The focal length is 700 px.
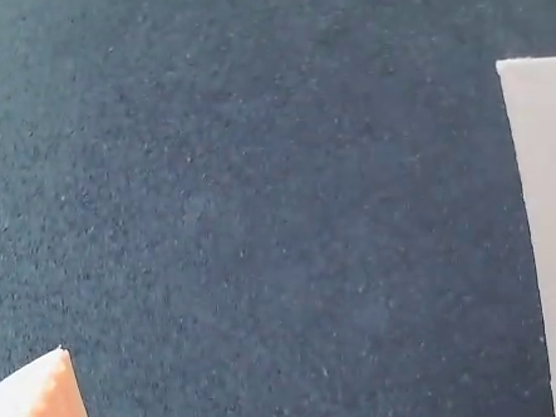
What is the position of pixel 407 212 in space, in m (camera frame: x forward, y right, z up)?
(0.278, 0.052, -0.002)

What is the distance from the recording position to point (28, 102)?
311 millimetres

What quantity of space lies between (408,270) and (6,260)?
172mm

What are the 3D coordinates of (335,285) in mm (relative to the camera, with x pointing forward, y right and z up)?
(268, 22, -30)

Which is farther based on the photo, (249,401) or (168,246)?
(168,246)

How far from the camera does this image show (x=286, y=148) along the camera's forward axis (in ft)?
0.959

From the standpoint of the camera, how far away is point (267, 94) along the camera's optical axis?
30.3 cm

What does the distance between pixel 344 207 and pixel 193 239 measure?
62 mm

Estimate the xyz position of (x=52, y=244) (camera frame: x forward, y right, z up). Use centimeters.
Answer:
(28.2, -9.8, -1.4)

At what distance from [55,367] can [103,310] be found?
152 mm

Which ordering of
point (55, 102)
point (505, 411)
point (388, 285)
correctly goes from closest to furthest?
point (505, 411) < point (388, 285) < point (55, 102)

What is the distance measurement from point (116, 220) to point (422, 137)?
135 mm

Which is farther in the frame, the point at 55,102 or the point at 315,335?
the point at 55,102

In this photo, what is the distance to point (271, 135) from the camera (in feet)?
0.969

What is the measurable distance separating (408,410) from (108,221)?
144 millimetres

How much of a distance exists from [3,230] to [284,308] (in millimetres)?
132

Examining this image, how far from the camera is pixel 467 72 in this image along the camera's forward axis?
0.997 feet

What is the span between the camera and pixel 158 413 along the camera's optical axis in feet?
0.828

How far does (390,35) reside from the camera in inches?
12.35

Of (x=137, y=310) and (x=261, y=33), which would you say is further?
(x=261, y=33)

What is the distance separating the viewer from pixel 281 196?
28.4cm

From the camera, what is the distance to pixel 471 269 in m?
0.268

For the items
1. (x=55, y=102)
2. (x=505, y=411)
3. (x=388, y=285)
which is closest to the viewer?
(x=505, y=411)
